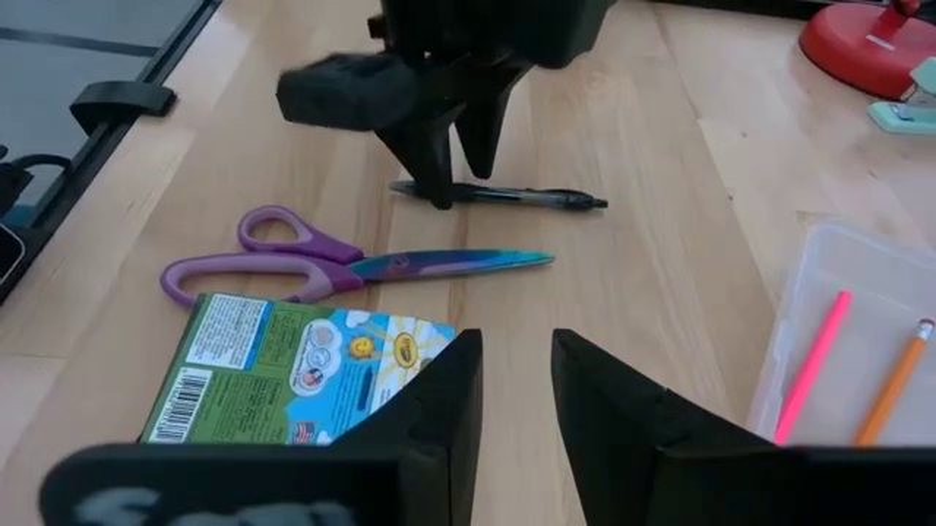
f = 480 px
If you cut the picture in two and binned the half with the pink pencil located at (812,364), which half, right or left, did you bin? right
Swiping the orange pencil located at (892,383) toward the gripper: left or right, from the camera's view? left
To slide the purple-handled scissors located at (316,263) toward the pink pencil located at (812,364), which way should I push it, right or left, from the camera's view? right
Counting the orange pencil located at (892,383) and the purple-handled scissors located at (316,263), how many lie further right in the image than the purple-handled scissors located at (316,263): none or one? one
